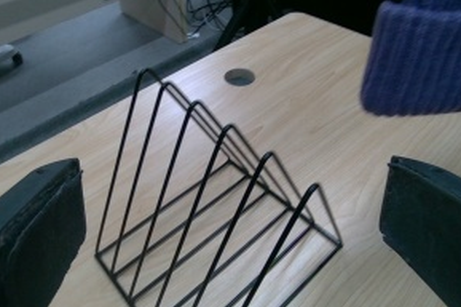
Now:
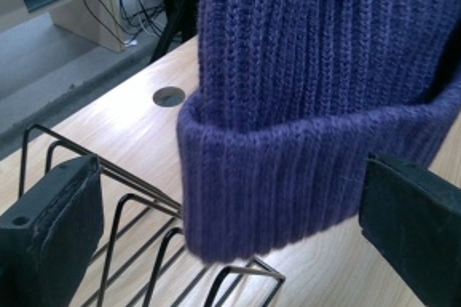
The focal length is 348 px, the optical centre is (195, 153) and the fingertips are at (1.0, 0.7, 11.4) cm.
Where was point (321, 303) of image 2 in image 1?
[377, 272]
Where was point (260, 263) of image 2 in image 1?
[320, 229]
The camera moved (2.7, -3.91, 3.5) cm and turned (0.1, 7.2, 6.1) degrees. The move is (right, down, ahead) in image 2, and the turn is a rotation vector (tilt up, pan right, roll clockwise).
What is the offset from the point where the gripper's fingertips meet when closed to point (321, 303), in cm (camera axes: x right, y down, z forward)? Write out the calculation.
Match in image 1: (377, 272)
Lens distortion: small
Corrected for the turn = (377, 272) rotated by (-0.1, -7.2, -6.1) degrees = (335, 249)
Parallax in y = 249 − 303 = -54 px
Pixels from centre = 249 − 153 = 96 px
Depth = (focal length × move down − pixels from centre × move ahead) ÷ parallax = (348 × (-3.91) − 96 × 3.5) ÷ (-54) = (-1360.68 − 336) ÷ (-54) = -1696.68 ÷ (-54) = 31.4 cm
Right of the camera ≈ 11.6 cm
Down from the camera ≈ 13.6 cm
Offset = (right, down, depth) − fingertips = (11.6, 13.6, 31.4) − (1.0, 0.7, 11.4) = (10.6, 12.9, 20.0) cm
Between the fingers? no
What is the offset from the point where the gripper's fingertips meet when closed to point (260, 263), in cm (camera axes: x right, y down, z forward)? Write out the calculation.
Match in image 1: (320, 229)
Lens distortion: small
Corrected for the turn = (320, 229) rotated by (-0.1, -7.2, -6.1) degrees = (280, 216)
Parallax in y = 216 − 263 = -47 px
Pixels from centre = 216 − 153 = 63 px
Depth = (focal length × move down − pixels from centre × move ahead) ÷ parallax = (348 × (-3.91) − 63 × 3.5) ÷ (-47) = (-1360.68 − 220.5) ÷ (-47) = -1581.18 ÷ (-47) = 33.6 cm
Right of the camera = (x − centre x) × depth ÷ focal length = (260 − 195) × 33.6 ÷ 348 = 6.3 cm
Down from the camera = (y − centre y) × depth ÷ focal length = (263 − 153) × 33.6 ÷ 348 = 10.6 cm
Offset = (right, down, depth) − fingertips = (6.3, 10.6, 33.6) − (1.0, 0.7, 11.4) = (5.3, 9.9, 22.2) cm
Between the fingers? no
